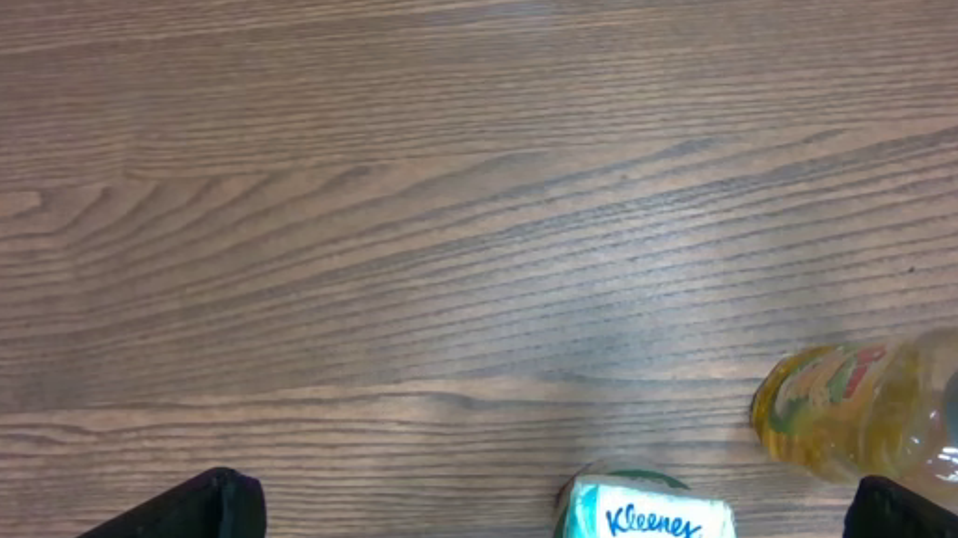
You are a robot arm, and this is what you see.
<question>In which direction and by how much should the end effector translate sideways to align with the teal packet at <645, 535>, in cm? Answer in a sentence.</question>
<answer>The horizontal offset in the image from the tool tip to the teal packet at <645, 535> is 3.1 centimeters to the right.</answer>
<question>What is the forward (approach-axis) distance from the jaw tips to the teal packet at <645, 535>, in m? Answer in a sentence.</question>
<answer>The axial distance from the jaws to the teal packet at <645, 535> is 0.064 meters.</answer>
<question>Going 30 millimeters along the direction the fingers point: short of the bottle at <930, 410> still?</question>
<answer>Yes.</answer>
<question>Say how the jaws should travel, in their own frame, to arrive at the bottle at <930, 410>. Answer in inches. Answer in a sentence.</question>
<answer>The TCP reaches the bottle at <930, 410> after a tool-frame translation of 4.2 inches to the right, 1.1 inches down and 2.5 inches forward.</answer>
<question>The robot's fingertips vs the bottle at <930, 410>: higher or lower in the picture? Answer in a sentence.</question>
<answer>The robot's fingertips are lower in the picture.</answer>
